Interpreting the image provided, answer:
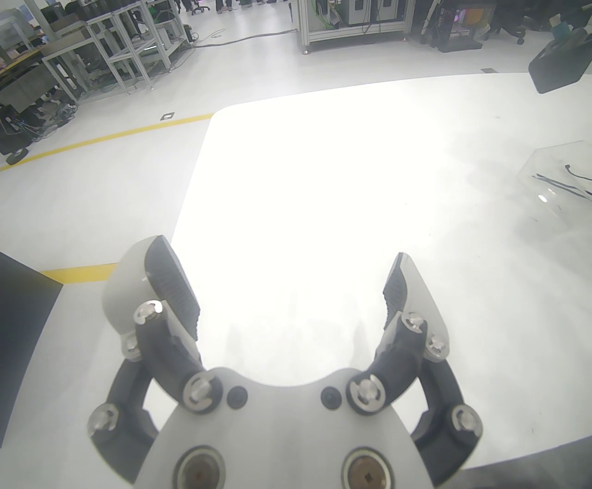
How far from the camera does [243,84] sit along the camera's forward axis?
2312 mm

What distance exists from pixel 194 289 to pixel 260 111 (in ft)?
1.27

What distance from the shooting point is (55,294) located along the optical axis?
116.1 cm

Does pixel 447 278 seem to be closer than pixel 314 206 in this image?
Yes

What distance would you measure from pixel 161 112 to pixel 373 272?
281.8 cm

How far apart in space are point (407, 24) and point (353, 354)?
3.52m

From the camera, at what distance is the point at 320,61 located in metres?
2.35

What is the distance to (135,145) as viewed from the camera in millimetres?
1948

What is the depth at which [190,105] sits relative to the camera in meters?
2.22

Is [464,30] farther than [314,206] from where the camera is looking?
Yes

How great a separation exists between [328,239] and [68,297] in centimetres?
158.3

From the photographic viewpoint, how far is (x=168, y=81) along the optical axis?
2.71m

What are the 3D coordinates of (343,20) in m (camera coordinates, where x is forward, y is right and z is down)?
(2.308, 0.630, -2.492)

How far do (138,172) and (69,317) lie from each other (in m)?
1.13

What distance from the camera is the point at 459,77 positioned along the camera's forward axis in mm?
429

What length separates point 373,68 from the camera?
6.903 feet

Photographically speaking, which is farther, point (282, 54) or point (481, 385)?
point (282, 54)

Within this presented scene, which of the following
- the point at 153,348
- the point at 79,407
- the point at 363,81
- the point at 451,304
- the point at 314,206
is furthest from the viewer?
the point at 363,81

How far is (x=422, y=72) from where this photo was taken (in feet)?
6.38

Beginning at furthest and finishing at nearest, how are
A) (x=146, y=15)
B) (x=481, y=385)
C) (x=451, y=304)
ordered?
(x=146, y=15)
(x=451, y=304)
(x=481, y=385)

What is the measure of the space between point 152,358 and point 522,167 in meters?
0.44

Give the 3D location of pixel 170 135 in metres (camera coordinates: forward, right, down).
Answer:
(1.944, -1.042, -0.977)

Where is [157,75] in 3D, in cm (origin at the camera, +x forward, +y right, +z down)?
(291.4, -178.6, -233.7)
